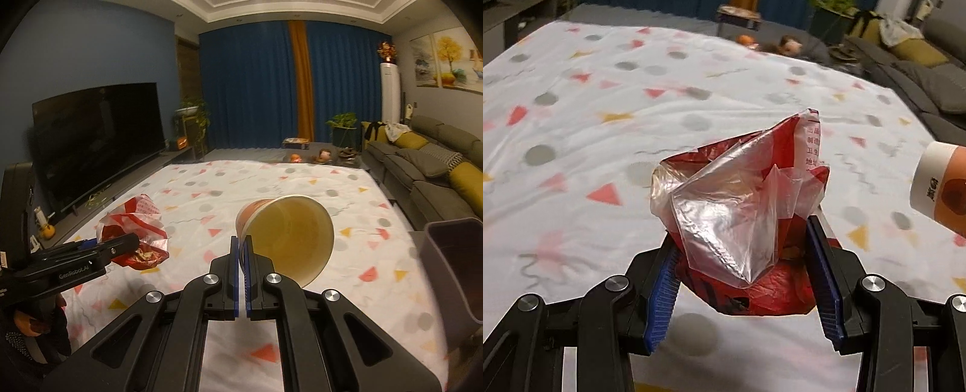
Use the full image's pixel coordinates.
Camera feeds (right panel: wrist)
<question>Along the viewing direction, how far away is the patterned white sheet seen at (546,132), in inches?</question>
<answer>10.7 in.</answer>
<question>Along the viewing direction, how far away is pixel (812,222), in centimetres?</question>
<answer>10.6 cm.</answer>
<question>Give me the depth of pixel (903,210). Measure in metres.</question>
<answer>0.310 m.</answer>
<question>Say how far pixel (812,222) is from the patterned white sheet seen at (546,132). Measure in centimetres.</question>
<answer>27.6 cm.</answer>
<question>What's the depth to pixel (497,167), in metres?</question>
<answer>0.225 m.</answer>
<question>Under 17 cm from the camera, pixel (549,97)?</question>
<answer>No.</answer>
